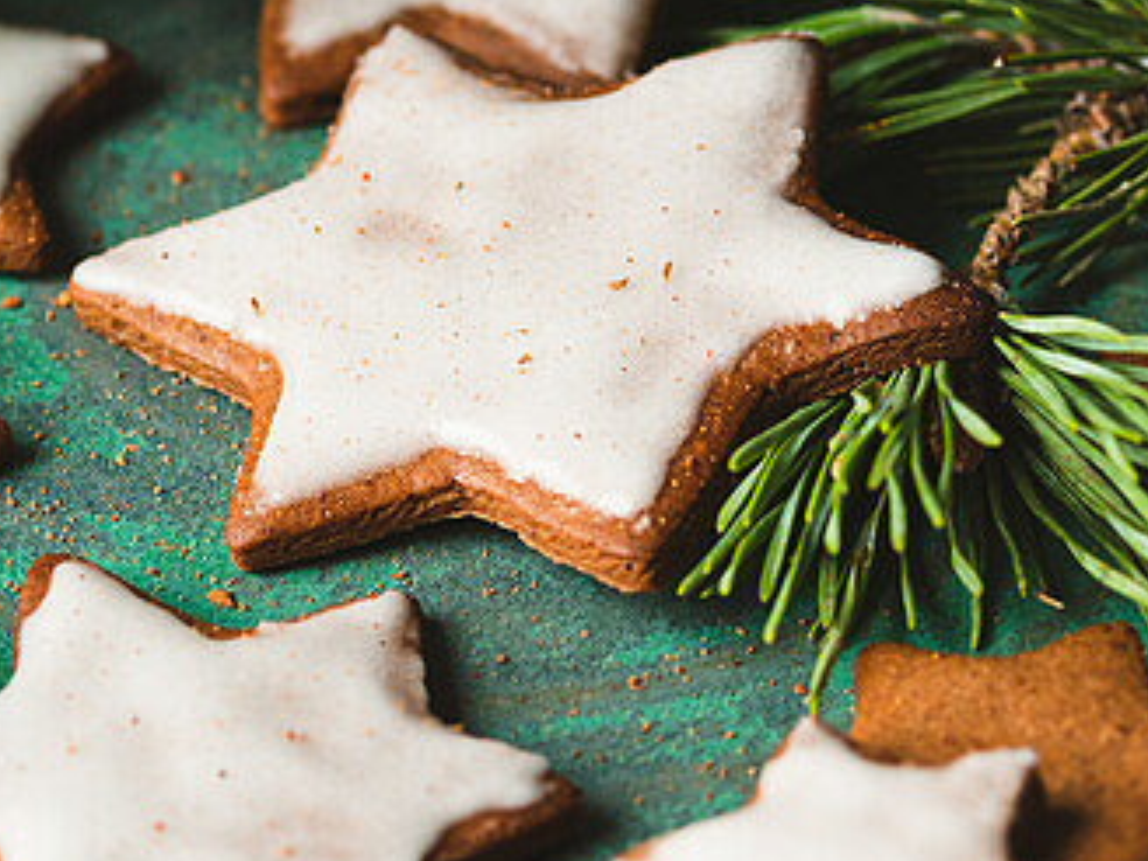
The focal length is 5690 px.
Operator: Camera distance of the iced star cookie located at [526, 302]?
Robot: Around 54.9 cm.
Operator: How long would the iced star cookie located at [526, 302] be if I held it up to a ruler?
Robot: Maybe 7.9 cm.
